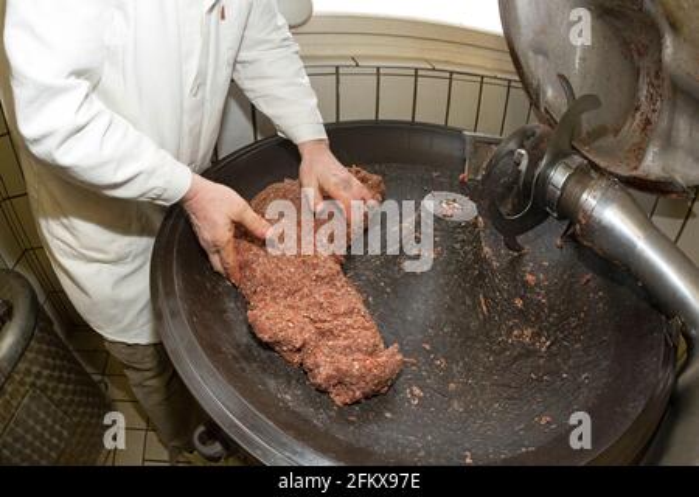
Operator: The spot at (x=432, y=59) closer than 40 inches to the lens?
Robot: no
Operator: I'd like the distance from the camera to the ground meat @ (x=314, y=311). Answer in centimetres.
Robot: about 164.4 centimetres
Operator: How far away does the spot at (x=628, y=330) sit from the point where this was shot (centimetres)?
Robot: about 164.4 centimetres
